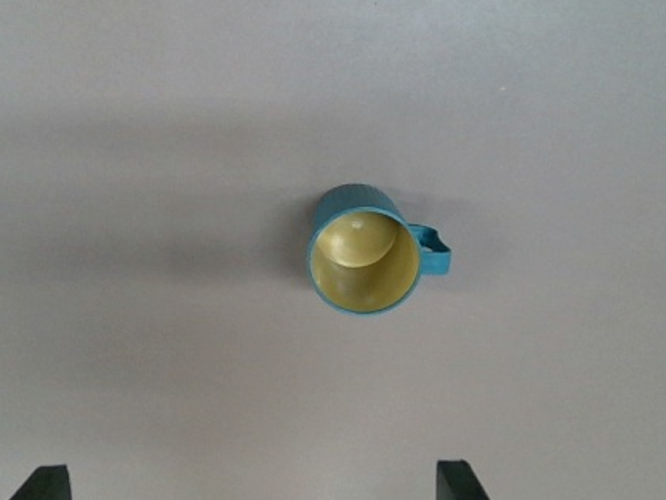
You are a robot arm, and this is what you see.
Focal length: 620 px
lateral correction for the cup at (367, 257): Right
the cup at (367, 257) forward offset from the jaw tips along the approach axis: 0.37 m
